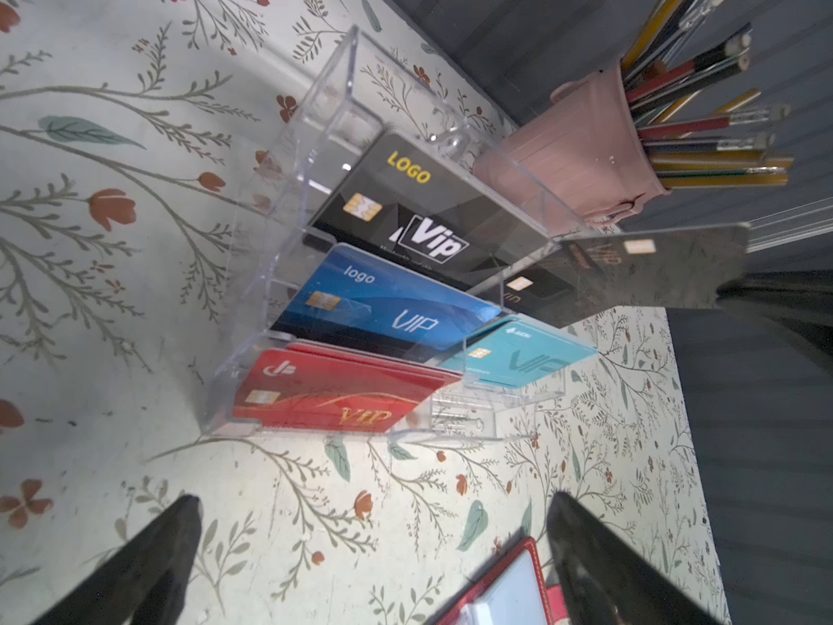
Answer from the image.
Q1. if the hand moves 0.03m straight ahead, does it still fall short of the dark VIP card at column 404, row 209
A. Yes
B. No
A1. A. Yes

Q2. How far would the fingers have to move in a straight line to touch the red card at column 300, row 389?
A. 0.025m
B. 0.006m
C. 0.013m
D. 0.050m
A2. D. 0.050m

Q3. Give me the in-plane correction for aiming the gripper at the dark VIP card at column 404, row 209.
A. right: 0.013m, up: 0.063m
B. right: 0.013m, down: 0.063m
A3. A. right: 0.013m, up: 0.063m

